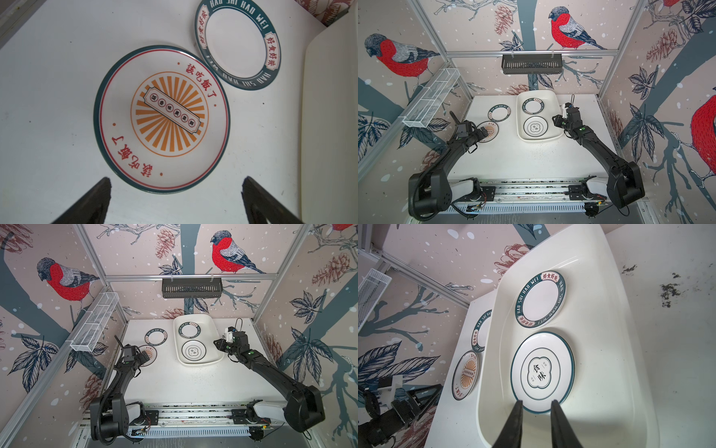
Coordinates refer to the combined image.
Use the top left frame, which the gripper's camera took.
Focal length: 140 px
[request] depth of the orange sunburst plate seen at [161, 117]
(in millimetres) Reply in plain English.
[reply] From the viewpoint of this photo, the orange sunburst plate seen at [161, 117] is 187 millimeters away.
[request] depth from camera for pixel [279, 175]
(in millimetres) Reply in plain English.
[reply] The depth of pixel [279, 175] is 238 millimeters.
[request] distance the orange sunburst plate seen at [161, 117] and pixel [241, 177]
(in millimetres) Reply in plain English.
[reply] The distance separating the orange sunburst plate seen at [161, 117] and pixel [241, 177] is roughly 151 millimeters.
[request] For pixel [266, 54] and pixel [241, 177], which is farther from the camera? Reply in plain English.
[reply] Out of pixel [266, 54] and pixel [241, 177], the one further from the camera is pixel [266, 54].
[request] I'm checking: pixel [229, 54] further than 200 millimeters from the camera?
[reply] yes
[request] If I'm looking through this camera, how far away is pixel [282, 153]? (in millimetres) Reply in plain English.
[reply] The depth of pixel [282, 153] is 247 millimeters.
